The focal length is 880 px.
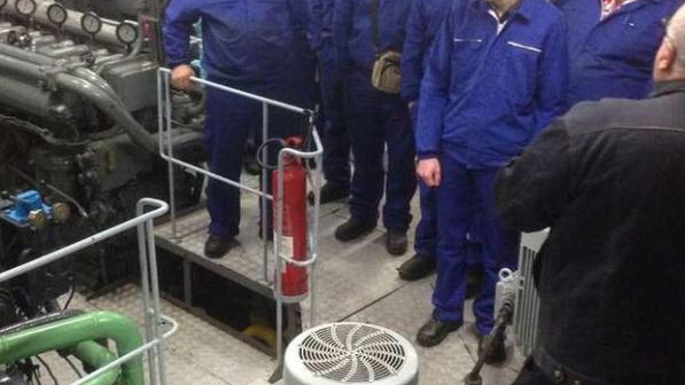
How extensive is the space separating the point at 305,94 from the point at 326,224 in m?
0.76

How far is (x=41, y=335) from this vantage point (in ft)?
9.35

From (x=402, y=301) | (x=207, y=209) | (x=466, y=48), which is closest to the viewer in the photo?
(x=466, y=48)

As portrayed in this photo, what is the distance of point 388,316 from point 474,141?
1.08m

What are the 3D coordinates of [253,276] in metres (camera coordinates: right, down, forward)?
(-0.42, 0.40, 4.14)

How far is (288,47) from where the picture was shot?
13.8ft

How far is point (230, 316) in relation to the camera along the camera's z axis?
4.82 meters

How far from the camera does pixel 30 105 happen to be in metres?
4.63

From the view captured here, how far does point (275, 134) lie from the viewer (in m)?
4.34

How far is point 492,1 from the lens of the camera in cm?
318

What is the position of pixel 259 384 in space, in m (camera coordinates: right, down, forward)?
(-0.32, 0.74, 3.37)

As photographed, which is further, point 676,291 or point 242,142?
point 242,142

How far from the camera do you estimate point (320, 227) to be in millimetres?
4745

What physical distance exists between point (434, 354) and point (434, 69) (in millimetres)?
1157

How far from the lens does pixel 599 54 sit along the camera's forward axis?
3.33m

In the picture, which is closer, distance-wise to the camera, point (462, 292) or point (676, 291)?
point (676, 291)

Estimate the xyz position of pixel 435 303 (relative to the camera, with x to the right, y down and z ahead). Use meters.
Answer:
(0.38, 0.46, 3.68)

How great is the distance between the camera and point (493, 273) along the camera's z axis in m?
3.42

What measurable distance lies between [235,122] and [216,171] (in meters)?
0.29

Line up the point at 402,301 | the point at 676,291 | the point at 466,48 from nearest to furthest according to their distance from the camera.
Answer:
1. the point at 676,291
2. the point at 466,48
3. the point at 402,301

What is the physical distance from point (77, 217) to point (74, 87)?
659 millimetres

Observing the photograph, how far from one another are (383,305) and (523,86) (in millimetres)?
1359

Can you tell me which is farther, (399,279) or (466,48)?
(399,279)
